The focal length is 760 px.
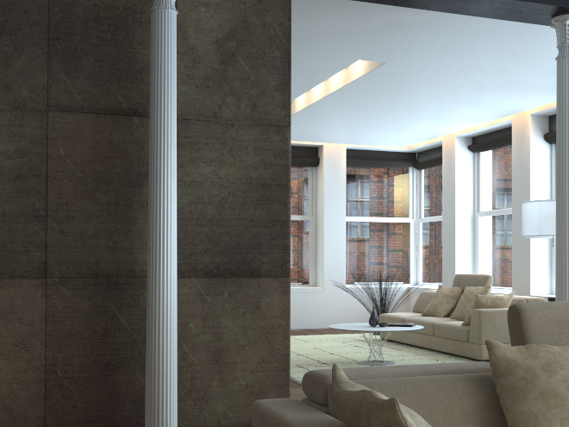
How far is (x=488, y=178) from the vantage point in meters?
11.3

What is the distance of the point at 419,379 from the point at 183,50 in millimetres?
3002

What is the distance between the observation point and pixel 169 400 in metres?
4.49

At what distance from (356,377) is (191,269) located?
2.33m

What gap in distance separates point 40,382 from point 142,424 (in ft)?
2.20

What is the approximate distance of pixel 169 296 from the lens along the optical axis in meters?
4.53

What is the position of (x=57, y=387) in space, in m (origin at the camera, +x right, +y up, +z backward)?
(-1.36, -1.04, -4.59)

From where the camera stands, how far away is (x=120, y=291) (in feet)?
15.5

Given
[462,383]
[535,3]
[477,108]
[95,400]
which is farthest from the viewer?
[477,108]

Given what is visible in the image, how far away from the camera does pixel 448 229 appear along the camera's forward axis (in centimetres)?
1164

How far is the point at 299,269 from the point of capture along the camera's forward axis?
12619 millimetres

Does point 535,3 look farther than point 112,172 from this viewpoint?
Yes

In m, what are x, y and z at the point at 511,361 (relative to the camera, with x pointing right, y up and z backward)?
(0.82, -0.53, -2.70)

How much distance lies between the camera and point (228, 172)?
4.99 meters

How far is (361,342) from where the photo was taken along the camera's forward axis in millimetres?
10084

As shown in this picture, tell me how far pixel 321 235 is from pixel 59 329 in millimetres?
8161

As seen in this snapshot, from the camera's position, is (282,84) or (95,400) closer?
(95,400)

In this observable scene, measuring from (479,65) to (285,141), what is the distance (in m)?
3.07

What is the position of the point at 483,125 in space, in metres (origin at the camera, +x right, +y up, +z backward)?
(2.82, 1.25, -10.83)

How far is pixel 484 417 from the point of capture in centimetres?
265

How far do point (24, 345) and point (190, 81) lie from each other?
6.28 ft

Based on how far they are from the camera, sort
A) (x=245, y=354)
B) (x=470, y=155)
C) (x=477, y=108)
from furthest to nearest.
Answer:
(x=470, y=155), (x=477, y=108), (x=245, y=354)
